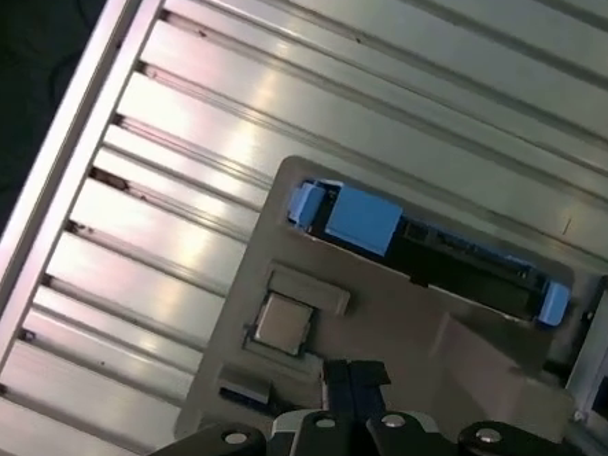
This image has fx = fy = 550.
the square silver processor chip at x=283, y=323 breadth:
3 cm.
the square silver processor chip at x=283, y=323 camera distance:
36 cm.
